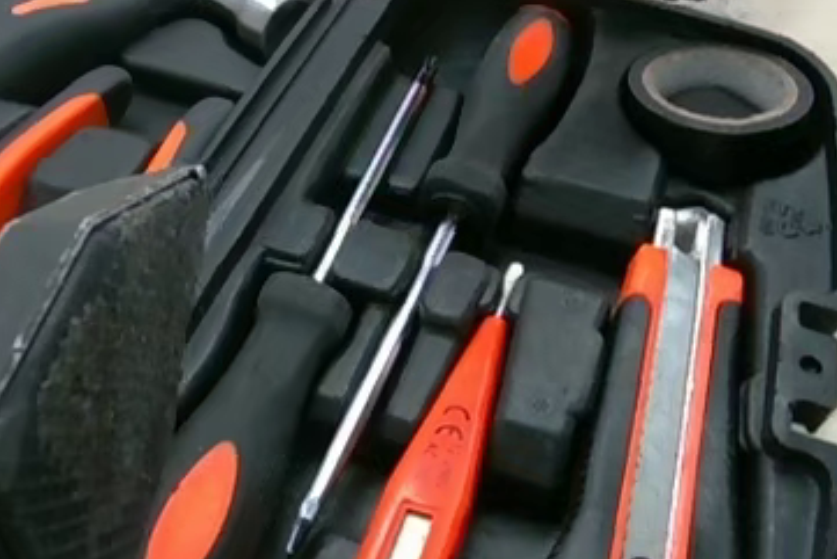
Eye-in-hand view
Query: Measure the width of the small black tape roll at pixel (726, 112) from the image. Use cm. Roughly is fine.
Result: 5cm
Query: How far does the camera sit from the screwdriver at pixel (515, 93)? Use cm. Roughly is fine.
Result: 25cm
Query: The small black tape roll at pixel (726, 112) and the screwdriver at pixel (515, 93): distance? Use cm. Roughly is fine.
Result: 6cm
